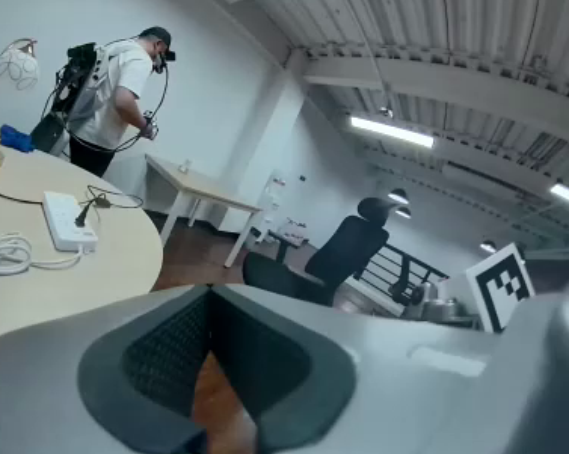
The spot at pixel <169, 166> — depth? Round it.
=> About 183 centimetres.
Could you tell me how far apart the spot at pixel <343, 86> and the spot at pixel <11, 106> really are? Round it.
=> About 427 centimetres.
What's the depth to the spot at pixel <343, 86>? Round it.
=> About 341 centimetres.
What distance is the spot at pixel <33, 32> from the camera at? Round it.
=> About 56 centimetres.
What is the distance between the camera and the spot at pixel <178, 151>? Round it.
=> About 209 centimetres.
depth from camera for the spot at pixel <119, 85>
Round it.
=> About 75 centimetres.
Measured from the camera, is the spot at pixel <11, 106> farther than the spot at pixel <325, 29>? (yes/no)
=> No.
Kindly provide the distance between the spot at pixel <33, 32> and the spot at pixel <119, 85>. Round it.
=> About 112 centimetres.
